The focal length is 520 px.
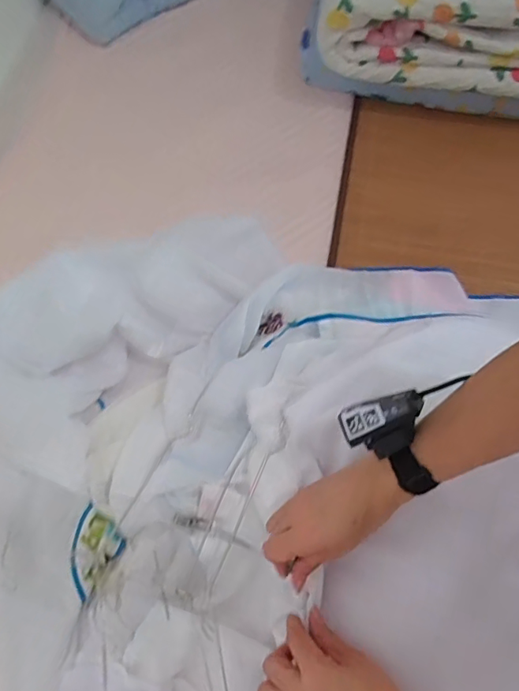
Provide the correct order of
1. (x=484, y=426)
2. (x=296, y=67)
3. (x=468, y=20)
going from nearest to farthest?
(x=484, y=426), (x=468, y=20), (x=296, y=67)

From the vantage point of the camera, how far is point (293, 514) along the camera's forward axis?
47.0 centimetres

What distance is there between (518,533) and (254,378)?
1.076 feet

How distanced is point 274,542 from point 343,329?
0.26 m

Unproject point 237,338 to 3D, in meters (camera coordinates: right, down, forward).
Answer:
(-0.024, -0.009, 0.624)

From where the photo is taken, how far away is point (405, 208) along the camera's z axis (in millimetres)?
758

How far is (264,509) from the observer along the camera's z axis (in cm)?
52.4

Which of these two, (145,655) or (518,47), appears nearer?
(145,655)

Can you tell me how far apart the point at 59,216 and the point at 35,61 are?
307mm

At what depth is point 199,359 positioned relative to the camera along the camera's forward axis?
0.63m

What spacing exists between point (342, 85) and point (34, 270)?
0.56 metres

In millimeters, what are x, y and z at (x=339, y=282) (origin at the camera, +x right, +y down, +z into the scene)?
(111, -88, 698)

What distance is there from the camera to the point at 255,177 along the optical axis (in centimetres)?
83.7

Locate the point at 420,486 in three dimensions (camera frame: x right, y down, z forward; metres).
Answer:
(0.137, 0.119, 0.430)

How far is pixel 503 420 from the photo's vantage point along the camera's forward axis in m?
0.38

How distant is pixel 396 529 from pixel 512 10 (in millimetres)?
666

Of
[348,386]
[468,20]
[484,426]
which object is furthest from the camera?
[468,20]

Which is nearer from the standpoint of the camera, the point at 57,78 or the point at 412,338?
the point at 412,338

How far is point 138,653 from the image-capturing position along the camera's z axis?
549mm

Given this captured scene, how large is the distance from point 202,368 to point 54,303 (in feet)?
0.69

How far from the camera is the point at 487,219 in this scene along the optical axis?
2.461 ft

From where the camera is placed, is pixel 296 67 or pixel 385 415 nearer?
pixel 385 415

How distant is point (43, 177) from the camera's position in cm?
91.2
